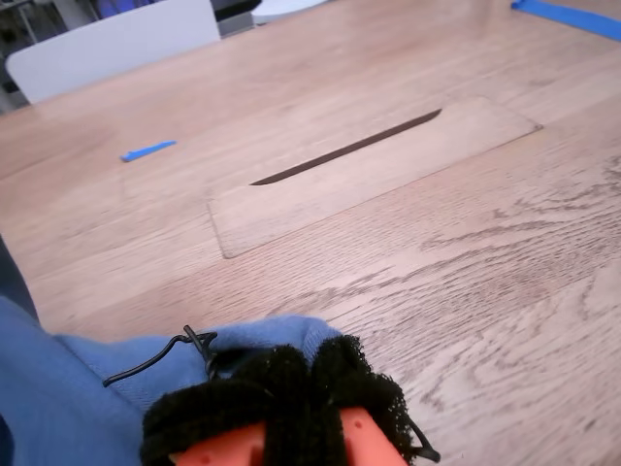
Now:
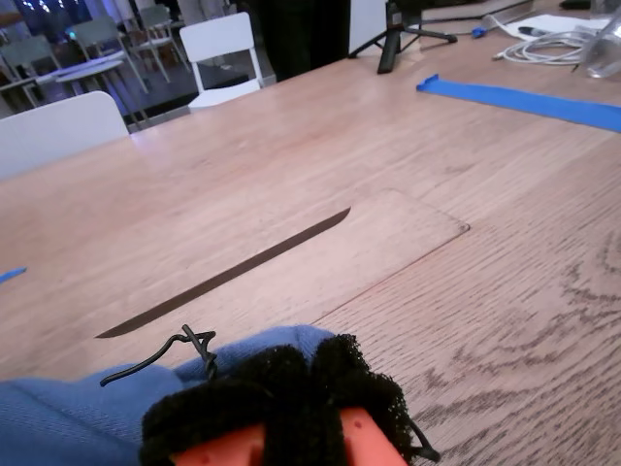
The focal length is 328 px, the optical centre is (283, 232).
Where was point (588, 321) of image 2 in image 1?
[614, 189]
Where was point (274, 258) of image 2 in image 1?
[378, 142]
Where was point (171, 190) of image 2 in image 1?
[278, 89]
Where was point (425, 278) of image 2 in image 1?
[501, 158]
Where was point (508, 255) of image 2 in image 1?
[568, 147]
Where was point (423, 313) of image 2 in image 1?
[496, 178]
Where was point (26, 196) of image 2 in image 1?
[147, 89]
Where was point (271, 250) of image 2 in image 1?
[375, 136]
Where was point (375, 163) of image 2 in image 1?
[466, 73]
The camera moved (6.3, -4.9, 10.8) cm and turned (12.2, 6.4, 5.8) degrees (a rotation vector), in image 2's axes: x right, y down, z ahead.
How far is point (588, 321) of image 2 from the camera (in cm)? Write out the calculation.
Same point in image 1: (614, 189)
Lens distortion: small
With the camera's turn undone = (614, 189) rotated by (-12.2, -6.4, -5.8) degrees = (542, 232)
Disparity in y = 232 - 321 = -89 px
Pixels from centre = 232 - 232 = 0 px
Depth = (focal length * move down - pixels from centre * move ahead) / disparity = (328 * (-4.9) - 0 * 10.8) / (-89) = (-1607.2 - 0) / (-89) = -1607.2 / (-89) = 18.1 cm
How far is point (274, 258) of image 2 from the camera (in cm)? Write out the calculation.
Same point in image 1: (378, 142)
Lens distortion: small
With the camera's turn undone = (378, 142) rotated by (-12.2, -6.4, -5.8) degrees = (331, 208)
Disparity in x = 331 - 274 = 57 px
Pixels from centre = 331 - 283 = 48 px
Depth = (focal length * move right - pixels from centre * move ahead) / disparity = (328 * 6.3 - 48 * 10.8) / 57 = (2066.4 - 518.4) / 57 = 1548 / 57 = 27.2 cm
